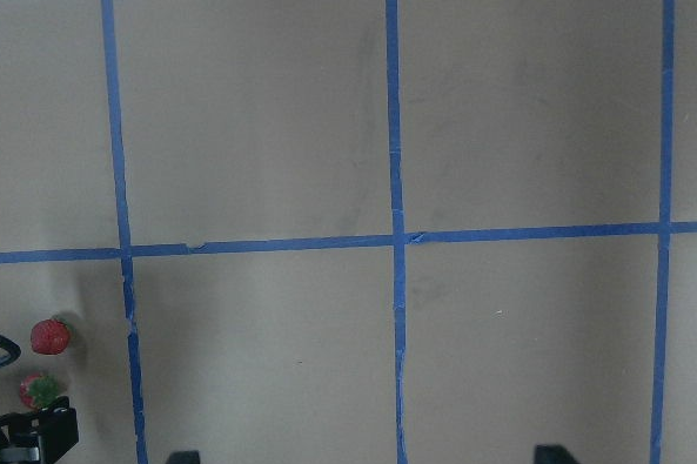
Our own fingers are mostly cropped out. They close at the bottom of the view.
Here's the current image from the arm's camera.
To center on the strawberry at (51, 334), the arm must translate left.
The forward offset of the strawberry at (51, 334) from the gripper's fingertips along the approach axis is thirty centimetres.
